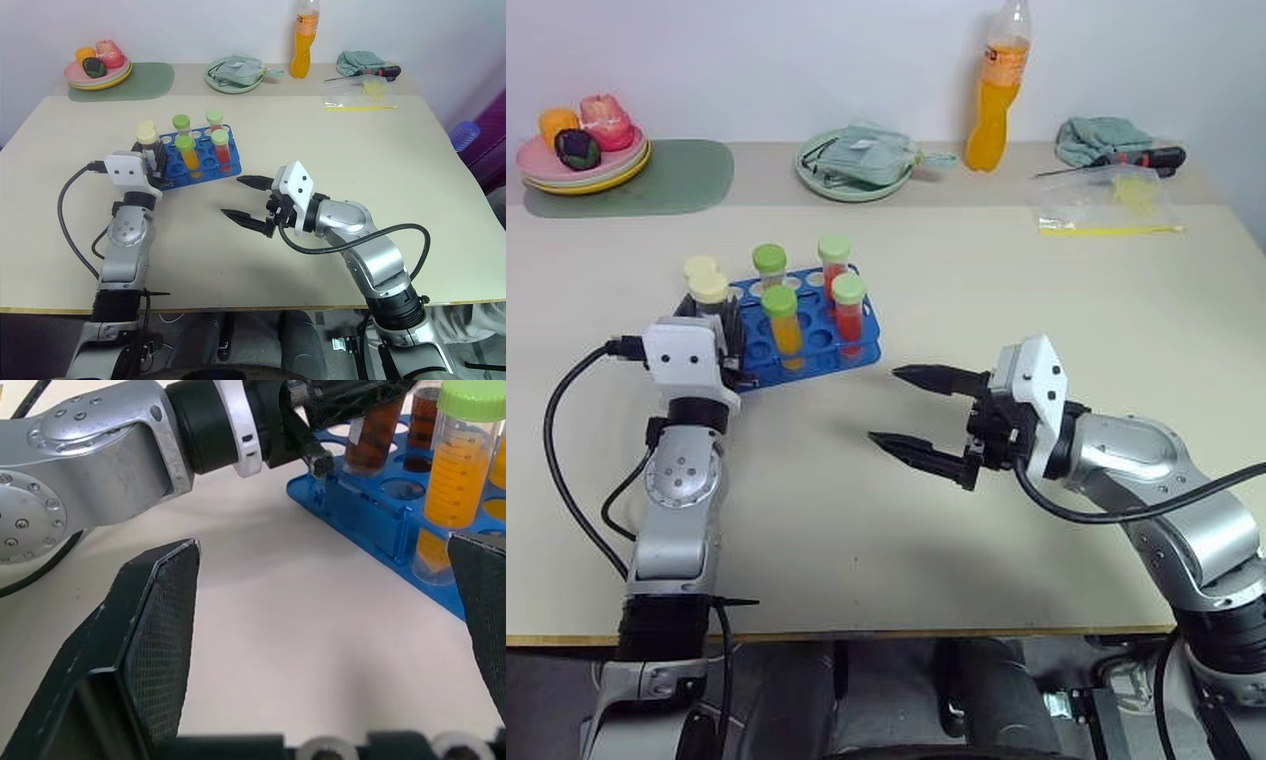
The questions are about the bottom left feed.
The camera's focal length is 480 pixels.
Estimate depth: the point at 352,641.
Answer:
9.8 inches
Can you tell how far the point at 74,664 is from the camera?
Answer:
2.6 inches
What's the range from the camera to the point at 5,546?
Answer:
8.5 inches
Measure the point at 5,546 to the point at 136,756, straight line.
Answer:
7.0 inches
How far is the point at 136,756 from me, looking through this camera?
Answer:
2.8 inches
How far does the point at 202,730 lie from the point of view of this shot?
Answer:
8.4 inches
